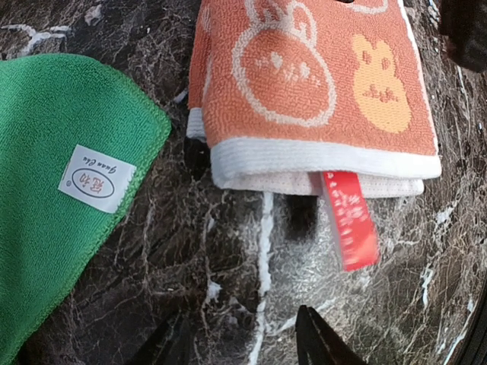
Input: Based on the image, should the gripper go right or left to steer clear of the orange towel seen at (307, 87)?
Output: left
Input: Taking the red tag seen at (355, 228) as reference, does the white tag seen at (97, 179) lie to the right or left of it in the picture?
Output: left
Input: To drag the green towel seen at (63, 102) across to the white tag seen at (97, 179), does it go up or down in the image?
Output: down
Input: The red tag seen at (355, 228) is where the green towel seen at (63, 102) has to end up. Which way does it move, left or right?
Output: right
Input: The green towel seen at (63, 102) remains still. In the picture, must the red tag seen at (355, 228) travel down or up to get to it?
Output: up
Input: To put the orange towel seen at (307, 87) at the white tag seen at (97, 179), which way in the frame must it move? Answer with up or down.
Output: down
